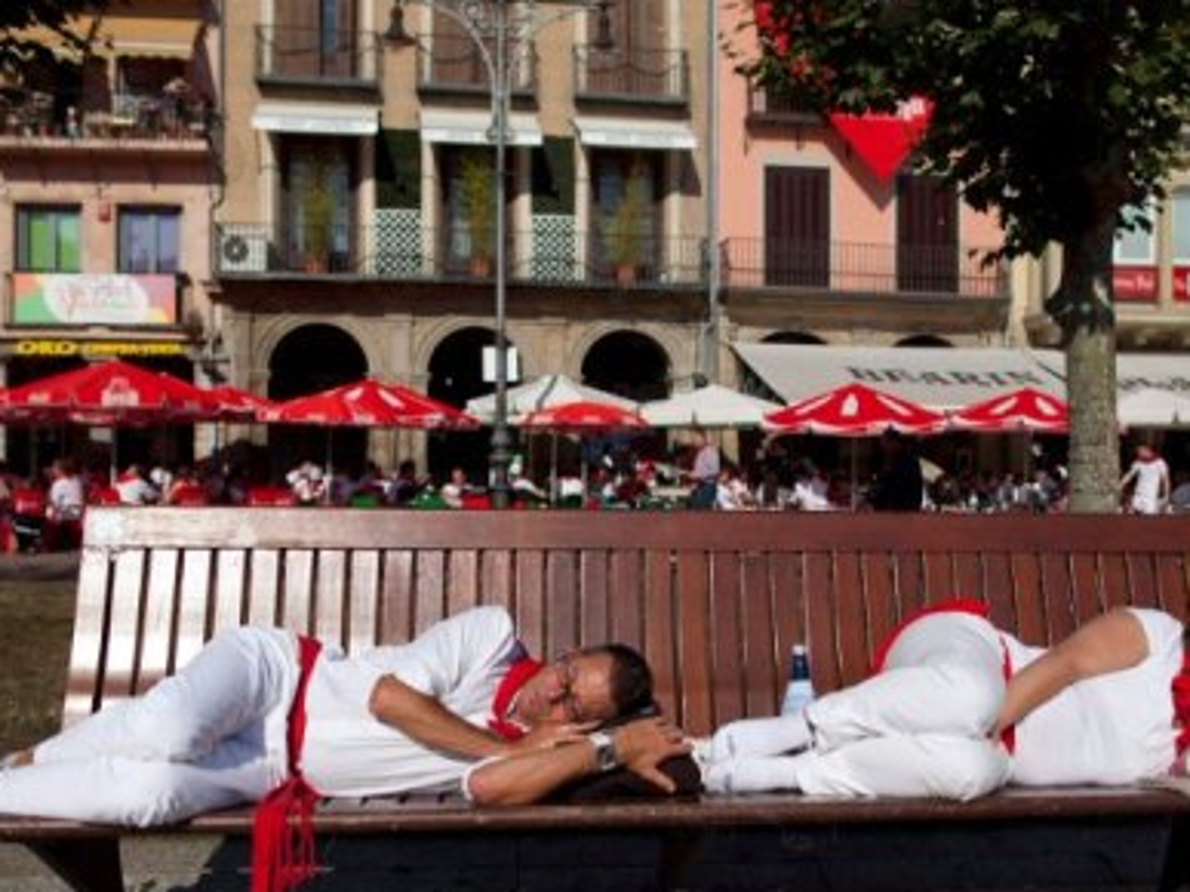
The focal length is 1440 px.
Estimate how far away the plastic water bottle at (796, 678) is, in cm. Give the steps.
Edges: (802, 642), (789, 714)
Physical size ≈ 21.4 cm
Size in pixels = √((802 − 789)² + (714 − 642)²) = 73 px
Depth = focal length × physical size / size in pixels = 1440 × 21.4 / 73 = 422.1 cm
